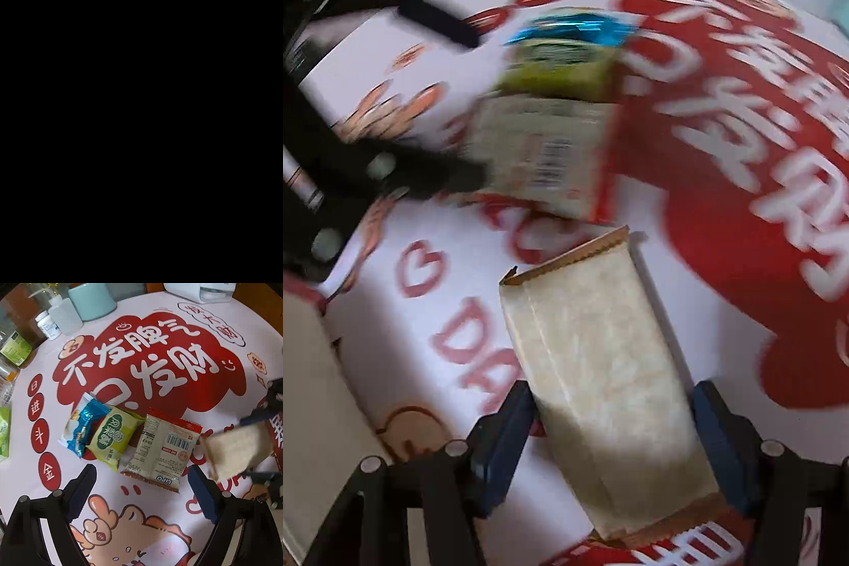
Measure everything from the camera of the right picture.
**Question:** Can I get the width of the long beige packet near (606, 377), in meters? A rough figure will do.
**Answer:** 0.06 m

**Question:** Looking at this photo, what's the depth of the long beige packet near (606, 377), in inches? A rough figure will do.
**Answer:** 4 in

